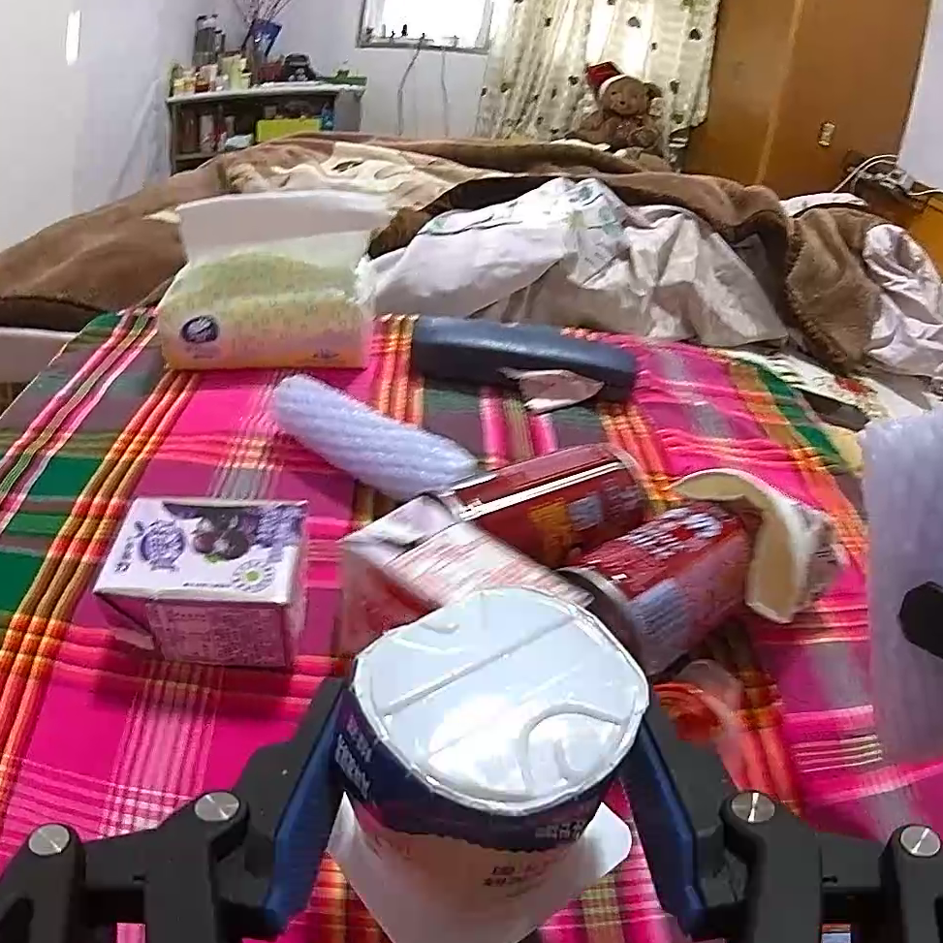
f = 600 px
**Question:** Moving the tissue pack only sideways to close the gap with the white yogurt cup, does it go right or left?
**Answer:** right

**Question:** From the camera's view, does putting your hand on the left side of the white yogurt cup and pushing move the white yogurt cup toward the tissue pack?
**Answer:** no

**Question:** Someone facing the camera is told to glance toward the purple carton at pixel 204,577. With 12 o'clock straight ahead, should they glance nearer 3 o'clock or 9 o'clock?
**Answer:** 3 o'clock

